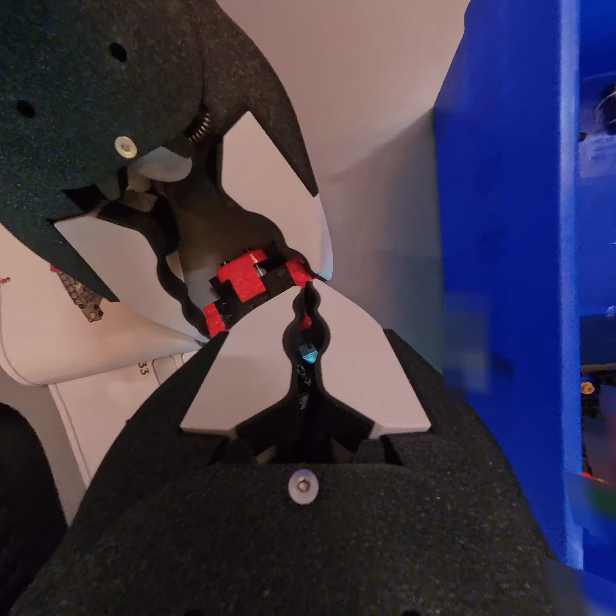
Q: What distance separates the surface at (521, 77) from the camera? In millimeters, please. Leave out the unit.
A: 70
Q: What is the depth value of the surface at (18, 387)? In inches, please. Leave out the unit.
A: 7.7
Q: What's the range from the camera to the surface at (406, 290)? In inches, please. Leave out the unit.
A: 6.5
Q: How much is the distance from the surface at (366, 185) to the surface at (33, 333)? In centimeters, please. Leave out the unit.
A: 23.8
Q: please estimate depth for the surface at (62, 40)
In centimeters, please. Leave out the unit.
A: 6.6
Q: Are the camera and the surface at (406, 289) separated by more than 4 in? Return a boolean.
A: True
